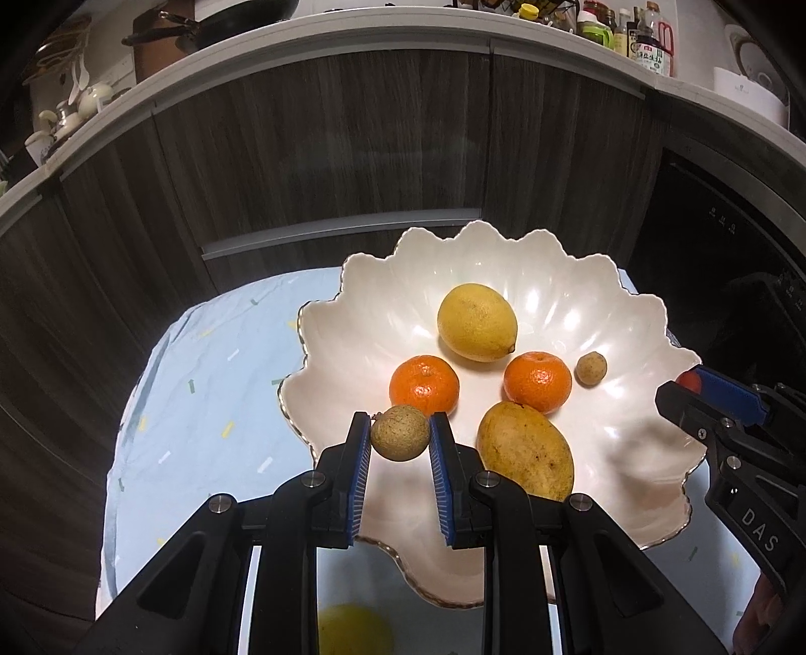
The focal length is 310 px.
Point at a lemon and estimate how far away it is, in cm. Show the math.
Pixel: (475, 322)
Edge pixels: (437, 313), (517, 332)
Size in the image = sqrt((517 - 437)**2 + (332 - 313)**2) = 82 px
True size ~ 5.8 cm
Depth = focal length * true size / size in the image = 310 * 5.8 / 82 = 21.9 cm
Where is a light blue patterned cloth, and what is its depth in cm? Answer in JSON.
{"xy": [201, 402], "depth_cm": 22.2}
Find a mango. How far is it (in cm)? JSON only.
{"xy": [524, 456], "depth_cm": 14.9}
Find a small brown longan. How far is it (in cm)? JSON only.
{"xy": [591, 369], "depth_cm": 19.9}
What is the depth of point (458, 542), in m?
0.060
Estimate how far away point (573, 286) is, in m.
0.241
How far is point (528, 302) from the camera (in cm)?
25.9
